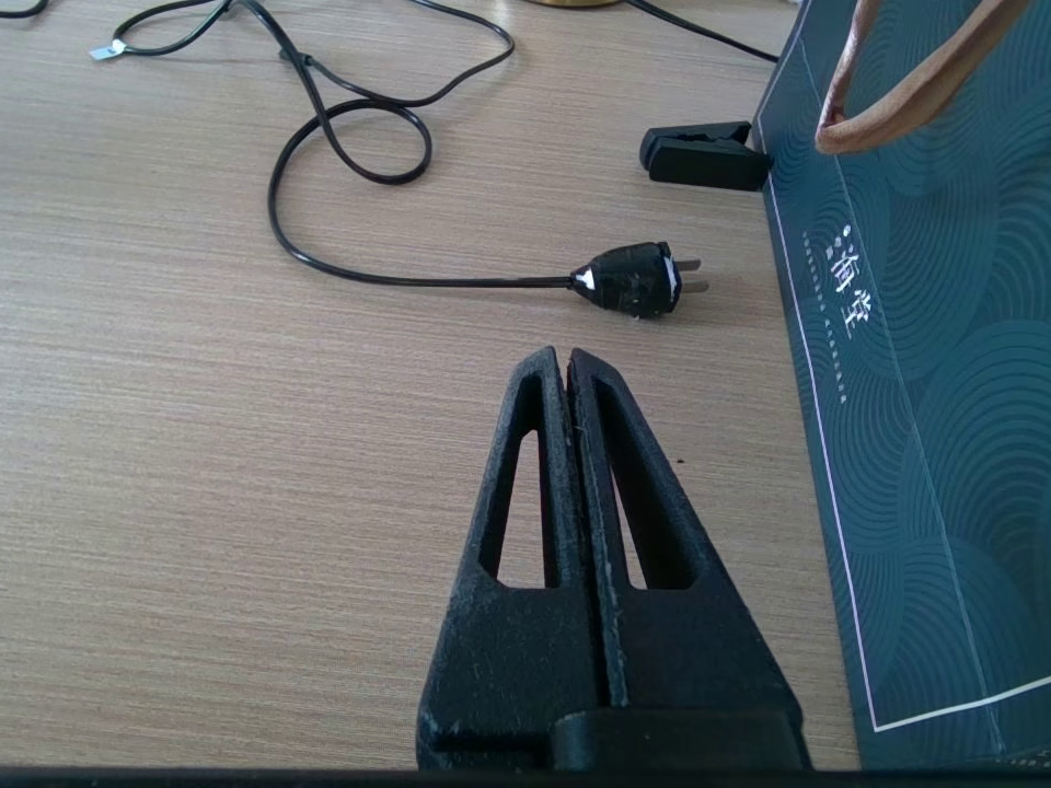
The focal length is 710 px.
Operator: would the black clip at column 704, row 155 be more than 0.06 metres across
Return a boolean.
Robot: false
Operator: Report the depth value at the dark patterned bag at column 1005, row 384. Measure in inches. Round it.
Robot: 6 inches
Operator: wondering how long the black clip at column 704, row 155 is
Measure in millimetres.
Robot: 49 millimetres
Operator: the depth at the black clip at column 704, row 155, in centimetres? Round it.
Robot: 27 centimetres
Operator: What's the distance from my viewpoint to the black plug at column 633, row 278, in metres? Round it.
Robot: 0.24 metres
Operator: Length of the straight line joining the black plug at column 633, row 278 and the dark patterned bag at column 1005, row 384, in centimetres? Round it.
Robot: 12 centimetres
